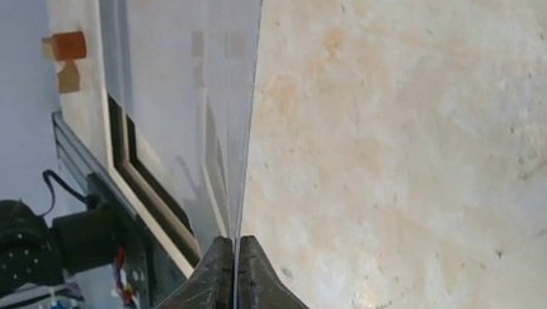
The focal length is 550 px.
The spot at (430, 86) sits 19.0 centimeters from the camera.
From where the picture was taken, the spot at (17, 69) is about 76.5 centimeters away.
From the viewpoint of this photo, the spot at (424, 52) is 19.0 centimeters away.
